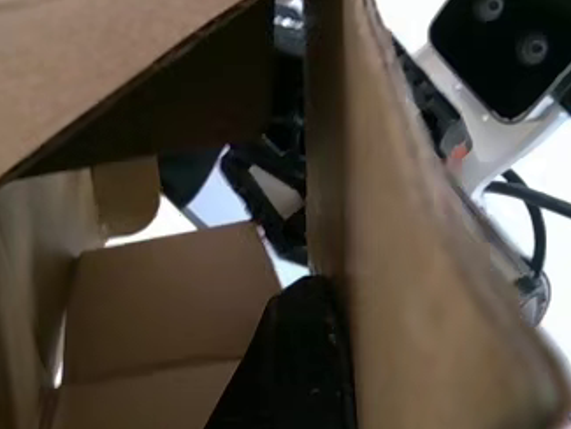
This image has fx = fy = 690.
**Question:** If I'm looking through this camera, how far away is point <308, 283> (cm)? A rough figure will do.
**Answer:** 8 centimetres.

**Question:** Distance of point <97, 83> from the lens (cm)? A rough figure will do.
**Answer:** 5 centimetres.

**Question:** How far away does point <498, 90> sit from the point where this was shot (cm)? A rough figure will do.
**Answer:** 19 centimetres.

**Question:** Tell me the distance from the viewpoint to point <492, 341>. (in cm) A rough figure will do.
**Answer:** 5 centimetres.

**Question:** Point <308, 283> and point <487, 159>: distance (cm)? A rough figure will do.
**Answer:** 15 centimetres.

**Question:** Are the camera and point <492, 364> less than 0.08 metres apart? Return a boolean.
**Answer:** True

